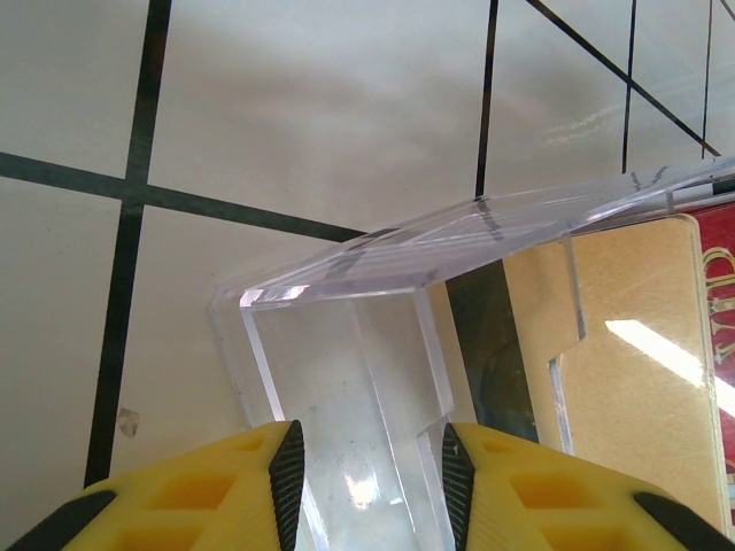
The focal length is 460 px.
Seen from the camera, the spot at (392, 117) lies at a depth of 12.6 centimeters.
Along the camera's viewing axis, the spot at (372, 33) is 12.2 centimeters out.
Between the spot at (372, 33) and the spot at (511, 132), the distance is 6.3 centimeters.
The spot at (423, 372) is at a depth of 12.8 centimeters.
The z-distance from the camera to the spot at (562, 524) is 5.7 centimeters.
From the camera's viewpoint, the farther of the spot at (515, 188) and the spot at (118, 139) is the spot at (515, 188).
